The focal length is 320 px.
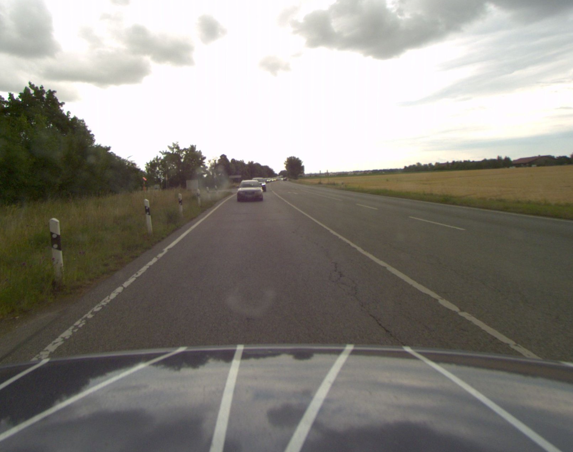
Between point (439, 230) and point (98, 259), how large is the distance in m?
9.12

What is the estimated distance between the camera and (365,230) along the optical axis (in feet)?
33.7

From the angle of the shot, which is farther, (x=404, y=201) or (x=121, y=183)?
(x=121, y=183)

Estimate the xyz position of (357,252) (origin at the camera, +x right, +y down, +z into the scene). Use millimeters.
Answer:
(1471, 533, 7420)

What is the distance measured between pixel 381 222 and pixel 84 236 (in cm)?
961

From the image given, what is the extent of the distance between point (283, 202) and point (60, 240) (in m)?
14.2

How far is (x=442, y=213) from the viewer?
14.7m

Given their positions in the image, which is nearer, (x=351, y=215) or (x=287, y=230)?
(x=287, y=230)

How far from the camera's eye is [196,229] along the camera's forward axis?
10.8 meters

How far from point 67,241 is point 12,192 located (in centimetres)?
1199

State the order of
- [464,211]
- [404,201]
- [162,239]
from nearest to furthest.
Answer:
[162,239] < [464,211] < [404,201]

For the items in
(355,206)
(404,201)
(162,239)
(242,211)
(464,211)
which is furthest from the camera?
(404,201)

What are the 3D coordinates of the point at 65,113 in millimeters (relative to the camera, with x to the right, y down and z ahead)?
(-23498, -11817, 30290)

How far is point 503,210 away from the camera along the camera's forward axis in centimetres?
1430

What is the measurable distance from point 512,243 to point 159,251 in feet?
27.2

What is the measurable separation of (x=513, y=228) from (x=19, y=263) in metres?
12.8

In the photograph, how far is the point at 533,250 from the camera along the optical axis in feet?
25.0

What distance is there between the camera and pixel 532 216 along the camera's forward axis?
1301 centimetres

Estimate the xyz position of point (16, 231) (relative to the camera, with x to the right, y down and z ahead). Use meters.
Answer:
(-8.16, 0.23, 8.82)

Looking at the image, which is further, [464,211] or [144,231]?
[464,211]

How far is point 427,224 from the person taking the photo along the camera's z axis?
11.6 metres

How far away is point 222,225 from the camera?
1168cm

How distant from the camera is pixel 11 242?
7.71 m
